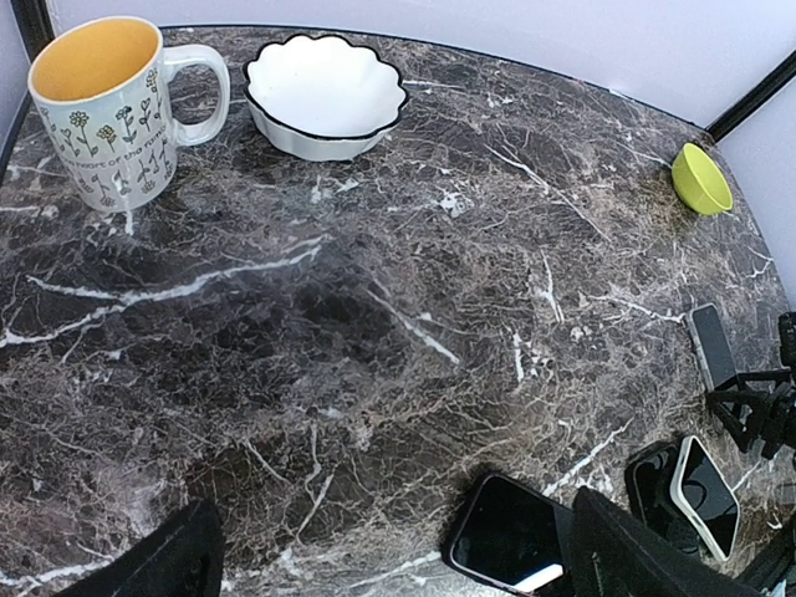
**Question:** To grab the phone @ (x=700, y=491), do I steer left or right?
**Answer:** Right

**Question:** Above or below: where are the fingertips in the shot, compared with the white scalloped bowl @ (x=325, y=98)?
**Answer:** Below

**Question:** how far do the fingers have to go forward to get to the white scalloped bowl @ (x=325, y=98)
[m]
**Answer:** 0.338 metres

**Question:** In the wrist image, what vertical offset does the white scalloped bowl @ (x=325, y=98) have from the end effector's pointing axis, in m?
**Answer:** Up: 0.110 metres

